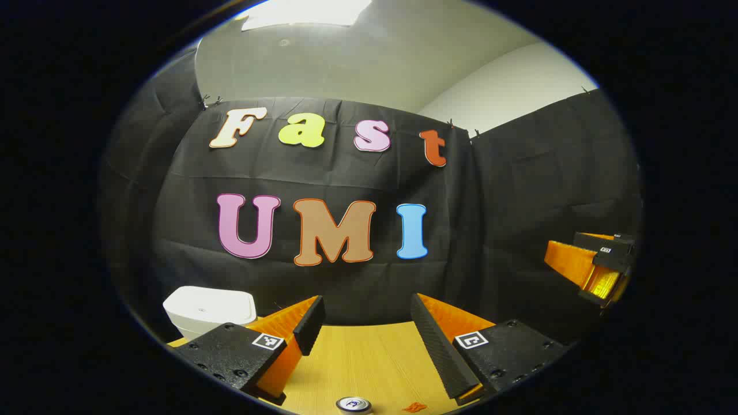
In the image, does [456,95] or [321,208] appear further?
[456,95]

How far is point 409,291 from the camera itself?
2.346 feet

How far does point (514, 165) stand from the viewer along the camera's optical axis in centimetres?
67.1

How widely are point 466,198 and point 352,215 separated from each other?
0.548 metres

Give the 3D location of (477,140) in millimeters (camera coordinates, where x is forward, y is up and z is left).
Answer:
(793, 421, -586)

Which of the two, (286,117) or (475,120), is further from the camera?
(475,120)

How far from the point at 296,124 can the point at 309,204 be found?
473mm

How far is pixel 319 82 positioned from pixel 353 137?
1468mm

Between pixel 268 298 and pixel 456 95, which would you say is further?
pixel 456 95

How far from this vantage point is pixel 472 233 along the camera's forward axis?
2.446 ft

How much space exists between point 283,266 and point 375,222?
0.426 metres

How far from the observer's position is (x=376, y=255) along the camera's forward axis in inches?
28.67

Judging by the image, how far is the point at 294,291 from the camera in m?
0.621

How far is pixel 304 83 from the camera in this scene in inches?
57.95

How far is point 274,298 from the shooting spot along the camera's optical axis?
1.930 feet

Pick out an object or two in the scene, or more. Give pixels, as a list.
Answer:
- white bin (209,311)
- pop can (353,404)

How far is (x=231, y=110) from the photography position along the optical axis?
2.148 feet

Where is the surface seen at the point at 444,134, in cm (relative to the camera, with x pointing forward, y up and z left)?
(92.1, 50.0, -44.8)
